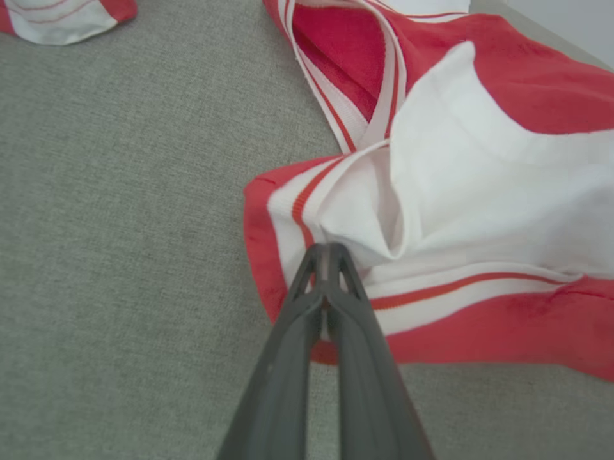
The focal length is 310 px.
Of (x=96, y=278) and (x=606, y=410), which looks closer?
(x=96, y=278)

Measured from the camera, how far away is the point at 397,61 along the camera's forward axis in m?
0.140

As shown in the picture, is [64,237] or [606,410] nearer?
[64,237]

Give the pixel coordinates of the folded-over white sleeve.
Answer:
(520, 191)

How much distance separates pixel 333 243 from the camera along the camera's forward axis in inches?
4.01

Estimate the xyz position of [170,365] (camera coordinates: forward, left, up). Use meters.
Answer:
(0.114, 0.049, -0.049)

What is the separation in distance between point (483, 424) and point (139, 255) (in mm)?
162

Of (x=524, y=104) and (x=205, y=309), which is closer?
(x=205, y=309)

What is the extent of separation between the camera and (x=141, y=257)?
0.117 meters

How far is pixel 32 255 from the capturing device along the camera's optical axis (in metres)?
0.110

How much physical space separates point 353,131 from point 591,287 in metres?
0.137

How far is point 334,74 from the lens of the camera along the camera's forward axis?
0.160 m

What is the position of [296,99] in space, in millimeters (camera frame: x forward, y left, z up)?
(152, 5, 64)

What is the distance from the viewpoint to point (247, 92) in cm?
14.7

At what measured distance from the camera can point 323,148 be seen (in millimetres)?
146

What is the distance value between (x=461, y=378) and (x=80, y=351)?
0.152 m

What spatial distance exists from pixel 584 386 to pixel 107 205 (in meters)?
0.238

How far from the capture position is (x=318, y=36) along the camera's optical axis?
15.4cm
